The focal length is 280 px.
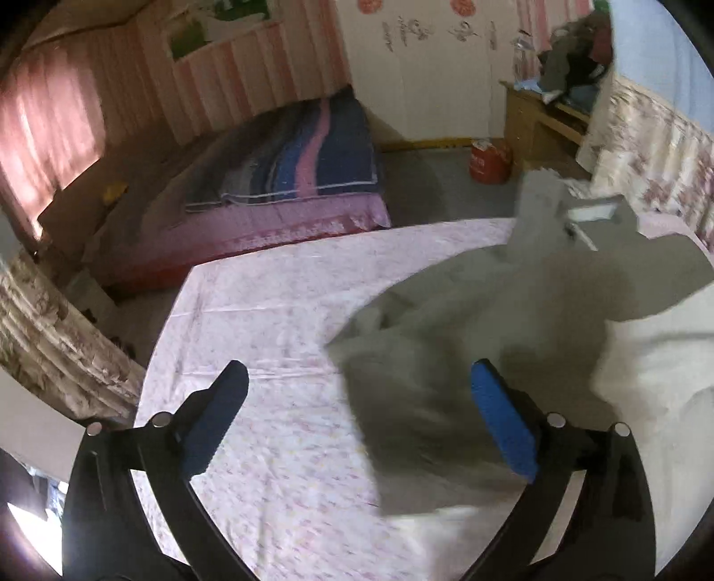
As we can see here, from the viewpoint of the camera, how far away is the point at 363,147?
1.081 meters

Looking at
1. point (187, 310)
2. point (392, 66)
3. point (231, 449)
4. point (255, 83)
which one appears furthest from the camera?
point (255, 83)

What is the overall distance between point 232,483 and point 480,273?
0.280 metres

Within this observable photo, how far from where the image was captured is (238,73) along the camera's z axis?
2.002 meters

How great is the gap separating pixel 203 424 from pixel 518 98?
1.982m

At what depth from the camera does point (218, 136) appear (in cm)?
205.0

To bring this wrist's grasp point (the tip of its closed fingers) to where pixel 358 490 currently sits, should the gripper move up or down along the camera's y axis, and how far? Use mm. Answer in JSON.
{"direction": "down", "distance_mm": 108}

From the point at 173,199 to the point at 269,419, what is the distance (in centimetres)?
144.7

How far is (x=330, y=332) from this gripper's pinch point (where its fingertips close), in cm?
12.2

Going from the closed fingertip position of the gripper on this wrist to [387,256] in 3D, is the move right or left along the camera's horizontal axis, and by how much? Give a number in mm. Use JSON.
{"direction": "right", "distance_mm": 33}

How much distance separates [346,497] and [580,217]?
0.391 m

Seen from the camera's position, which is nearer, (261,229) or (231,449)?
(231,449)

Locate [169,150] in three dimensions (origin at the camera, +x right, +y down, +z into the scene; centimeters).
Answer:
(-215.2, -155.9, 232.0)

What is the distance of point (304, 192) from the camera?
3.352 feet

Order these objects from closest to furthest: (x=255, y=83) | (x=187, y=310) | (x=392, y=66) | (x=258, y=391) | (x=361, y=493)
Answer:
(x=361, y=493) → (x=258, y=391) → (x=187, y=310) → (x=392, y=66) → (x=255, y=83)

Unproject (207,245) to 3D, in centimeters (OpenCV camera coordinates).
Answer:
(-73.8, -20.6, 120.1)

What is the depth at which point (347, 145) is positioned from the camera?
3.654ft

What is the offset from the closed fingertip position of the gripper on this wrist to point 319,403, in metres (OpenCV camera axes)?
(-0.031, 0.058, 0.076)

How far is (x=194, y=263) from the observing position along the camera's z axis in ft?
4.217

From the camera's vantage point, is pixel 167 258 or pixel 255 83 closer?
pixel 167 258

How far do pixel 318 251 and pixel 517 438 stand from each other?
294 millimetres

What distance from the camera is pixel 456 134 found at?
6.875 ft

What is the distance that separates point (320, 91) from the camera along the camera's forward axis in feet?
7.486

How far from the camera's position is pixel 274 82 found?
2156mm

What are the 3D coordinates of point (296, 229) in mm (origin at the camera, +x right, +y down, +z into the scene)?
(-266, -250, 1162)

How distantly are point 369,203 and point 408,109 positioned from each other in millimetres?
1510

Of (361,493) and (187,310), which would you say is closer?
(361,493)
